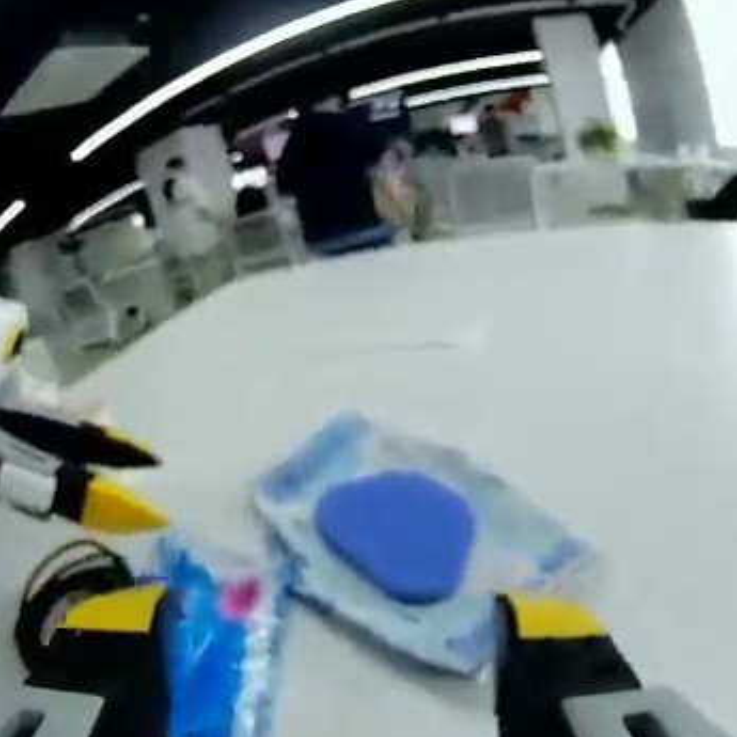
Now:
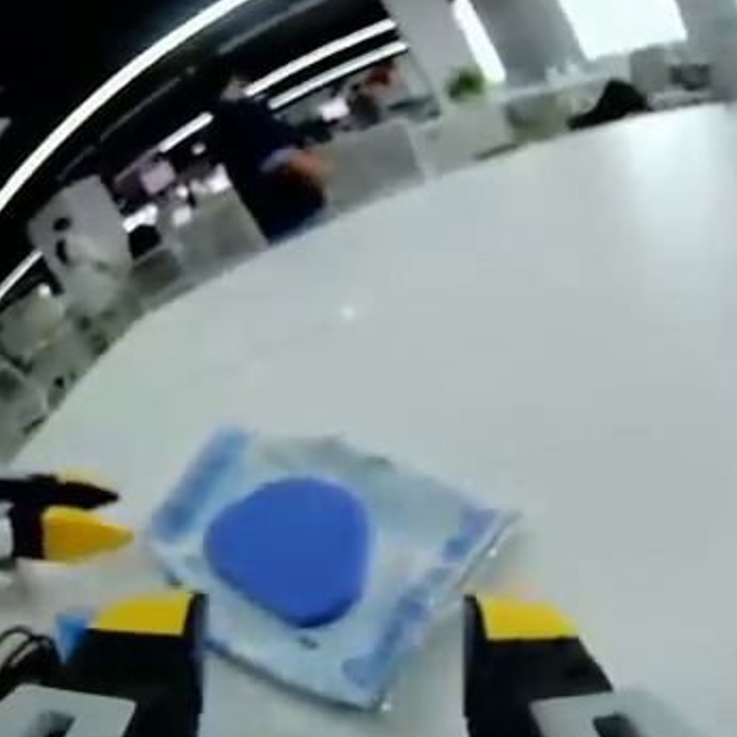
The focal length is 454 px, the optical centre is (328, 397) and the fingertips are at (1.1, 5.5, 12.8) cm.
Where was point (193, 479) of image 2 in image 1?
[314, 449]
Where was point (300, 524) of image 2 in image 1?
[412, 514]
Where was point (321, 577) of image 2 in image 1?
[428, 564]
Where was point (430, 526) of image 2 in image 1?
[530, 543]
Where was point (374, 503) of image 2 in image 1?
[483, 512]
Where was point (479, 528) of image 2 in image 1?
[571, 554]
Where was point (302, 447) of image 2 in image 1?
[423, 449]
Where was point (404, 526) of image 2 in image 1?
[507, 537]
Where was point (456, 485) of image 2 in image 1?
[555, 515]
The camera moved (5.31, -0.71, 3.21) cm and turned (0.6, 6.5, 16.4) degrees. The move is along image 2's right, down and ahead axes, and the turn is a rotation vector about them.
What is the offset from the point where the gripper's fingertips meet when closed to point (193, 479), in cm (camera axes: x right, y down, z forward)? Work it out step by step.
Match in image 1: (314, 449)
Lens distortion: small
Without the rotation = (314, 449) rotated by (-0.6, -6.5, -16.4) degrees = (279, 463)
Disparity in x = 279 − 193 = 86 px
Pixels from centre = 279 − 328 = -49 px
Depth = (focal length × move right − pixels from centre × move ahead) / disparity = (454 × 5.31 − (-49) × 3.21) / 86 = (2410.74 − (-157.29)) / 86 = 2568.03 / 86 = 29.9 cm
Right of the camera ≈ -9.3 cm
Down from the camera ≈ 5.6 cm
Offset = (right, down, depth) − fingertips = (-9.3, 5.6, 29.9) − (1.1, 5.5, 12.8) = (-10.4, 0.1, 17.1) cm
Between the fingers? no
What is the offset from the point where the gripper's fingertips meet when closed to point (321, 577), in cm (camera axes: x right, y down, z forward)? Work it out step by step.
Match in image 1: (428, 564)
Lens distortion: too large to triangulate
Depth ≈ 19.2 cm
Right of the camera ≈ -0.3 cm
Down from the camera ≈ 8.1 cm
Offset = (right, down, depth) − fingertips = (-0.3, 8.1, 19.2) − (1.1, 5.5, 12.8) = (-1.4, 2.6, 6.4) cm
Between the fingers? no
